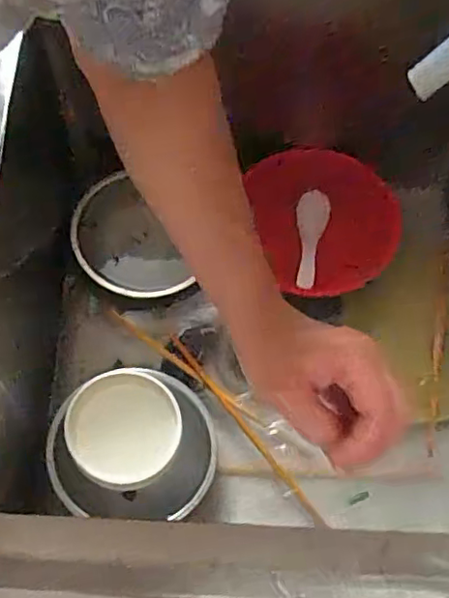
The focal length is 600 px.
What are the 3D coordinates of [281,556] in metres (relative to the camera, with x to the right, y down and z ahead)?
(0.032, 0.145, 0.322)

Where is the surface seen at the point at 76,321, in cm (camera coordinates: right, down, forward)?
(-16.7, 2.6, 66.5)

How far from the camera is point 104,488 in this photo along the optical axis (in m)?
0.551

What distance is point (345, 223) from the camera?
2.367 ft

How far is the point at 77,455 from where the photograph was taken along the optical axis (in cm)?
54.4

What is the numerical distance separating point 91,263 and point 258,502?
324 millimetres

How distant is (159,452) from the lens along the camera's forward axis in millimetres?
557

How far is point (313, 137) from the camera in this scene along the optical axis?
72.2 cm

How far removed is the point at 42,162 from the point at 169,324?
23.4 centimetres

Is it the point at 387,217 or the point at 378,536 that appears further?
the point at 387,217

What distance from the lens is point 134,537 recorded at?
332mm

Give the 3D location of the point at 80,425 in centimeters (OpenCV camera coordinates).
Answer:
(-13.9, 12.3, 55.8)

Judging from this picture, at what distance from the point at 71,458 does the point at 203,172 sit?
1.038ft

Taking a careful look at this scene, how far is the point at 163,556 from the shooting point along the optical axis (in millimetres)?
325

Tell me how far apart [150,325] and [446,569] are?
42.1cm

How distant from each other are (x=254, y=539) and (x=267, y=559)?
14 millimetres

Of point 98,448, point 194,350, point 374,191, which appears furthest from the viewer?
point 374,191

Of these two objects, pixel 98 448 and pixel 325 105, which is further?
pixel 325 105

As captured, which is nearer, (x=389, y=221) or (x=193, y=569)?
(x=193, y=569)

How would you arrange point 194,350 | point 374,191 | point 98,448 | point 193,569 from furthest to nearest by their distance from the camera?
point 374,191 > point 194,350 > point 98,448 > point 193,569

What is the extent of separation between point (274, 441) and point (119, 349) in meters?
0.198

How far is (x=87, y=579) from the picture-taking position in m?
0.320

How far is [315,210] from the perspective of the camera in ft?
2.373
